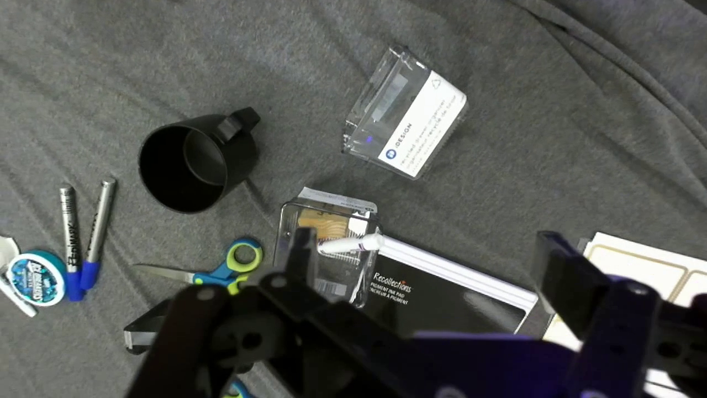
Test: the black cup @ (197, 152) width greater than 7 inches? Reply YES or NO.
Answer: NO
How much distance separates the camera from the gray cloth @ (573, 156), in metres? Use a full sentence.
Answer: The estimated depth of the gray cloth @ (573, 156) from the camera is 0.419 metres.
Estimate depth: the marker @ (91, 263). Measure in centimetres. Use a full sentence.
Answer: The estimated depth of the marker @ (91, 263) from the camera is 53.8 centimetres.
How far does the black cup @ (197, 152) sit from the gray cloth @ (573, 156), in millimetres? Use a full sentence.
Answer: The vector from the gray cloth @ (573, 156) to the black cup @ (197, 152) has a length of 401 millimetres.
